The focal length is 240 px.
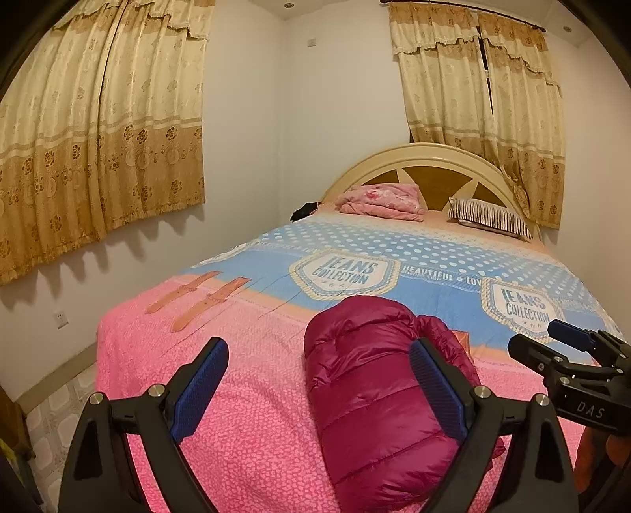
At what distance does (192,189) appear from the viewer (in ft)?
4.474

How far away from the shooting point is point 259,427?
10.11 inches

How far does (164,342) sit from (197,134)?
4.672 feet

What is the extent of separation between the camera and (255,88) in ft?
5.254

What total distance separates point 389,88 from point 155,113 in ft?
5.669

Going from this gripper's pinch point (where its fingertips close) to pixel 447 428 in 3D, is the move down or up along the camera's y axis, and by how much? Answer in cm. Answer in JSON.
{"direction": "down", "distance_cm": 2.2}

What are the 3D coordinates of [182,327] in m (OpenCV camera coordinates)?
(-0.285, 0.119, 0.445)

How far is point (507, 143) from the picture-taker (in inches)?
48.30

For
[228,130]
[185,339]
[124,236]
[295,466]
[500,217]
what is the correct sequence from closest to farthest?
1. [295,466]
2. [185,339]
3. [124,236]
4. [500,217]
5. [228,130]

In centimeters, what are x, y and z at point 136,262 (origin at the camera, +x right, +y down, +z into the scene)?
(-108.3, -5.2, 115.6)

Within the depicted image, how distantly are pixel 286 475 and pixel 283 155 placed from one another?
7.824ft

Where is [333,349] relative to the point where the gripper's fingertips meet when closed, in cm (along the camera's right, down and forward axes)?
(2.3, 7.2, 18.9)

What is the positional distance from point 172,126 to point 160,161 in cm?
23.2

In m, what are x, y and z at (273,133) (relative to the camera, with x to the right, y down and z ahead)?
(-0.411, -1.283, 1.986)

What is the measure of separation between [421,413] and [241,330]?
14.38 inches

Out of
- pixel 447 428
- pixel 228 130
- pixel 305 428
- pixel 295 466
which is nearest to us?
pixel 447 428

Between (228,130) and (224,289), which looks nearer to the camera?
(224,289)

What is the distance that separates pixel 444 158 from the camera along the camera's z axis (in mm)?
1506

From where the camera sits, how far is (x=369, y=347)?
29.6 centimetres

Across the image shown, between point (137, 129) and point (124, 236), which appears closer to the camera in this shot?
point (137, 129)

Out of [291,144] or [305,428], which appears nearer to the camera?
[305,428]

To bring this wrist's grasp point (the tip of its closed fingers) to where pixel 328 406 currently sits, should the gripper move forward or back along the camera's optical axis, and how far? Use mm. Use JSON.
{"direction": "forward", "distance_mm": 118}

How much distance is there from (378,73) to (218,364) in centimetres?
224.9

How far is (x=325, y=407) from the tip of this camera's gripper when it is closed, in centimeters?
17.2

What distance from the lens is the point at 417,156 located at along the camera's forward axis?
1.597m

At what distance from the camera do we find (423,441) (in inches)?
6.55

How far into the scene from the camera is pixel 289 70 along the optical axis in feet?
5.755
